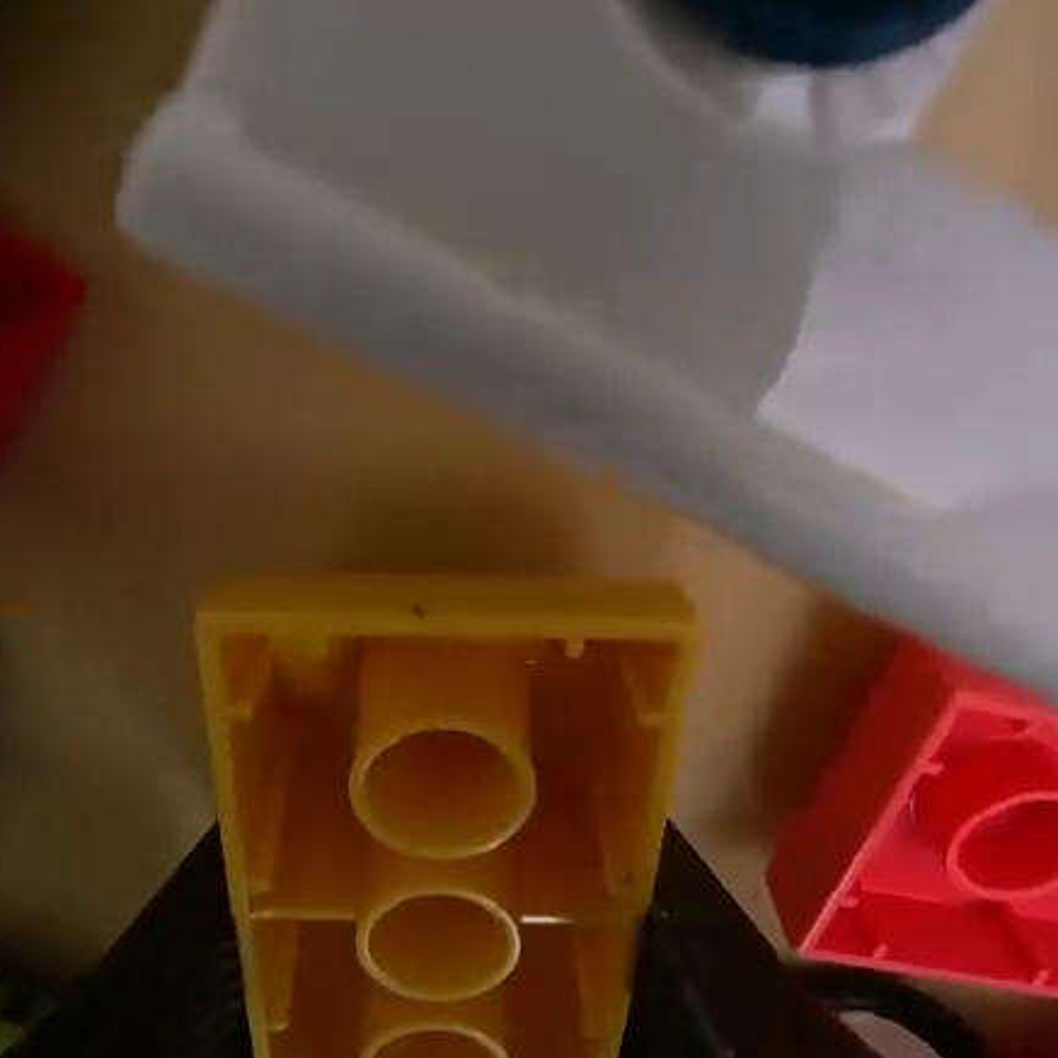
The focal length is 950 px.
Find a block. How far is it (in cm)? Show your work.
Location: (466, 964)
Edge pixels: (223, 830), (662, 830)
Apparent span = 662 - 223 = 439 px
True span: about 3.2 cm
Depth = focal length * true span / apparent span = 950 * 3.2 / 439 = 6.9 cm
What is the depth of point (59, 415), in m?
0.08
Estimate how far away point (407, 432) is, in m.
0.08
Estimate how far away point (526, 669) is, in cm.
7.1
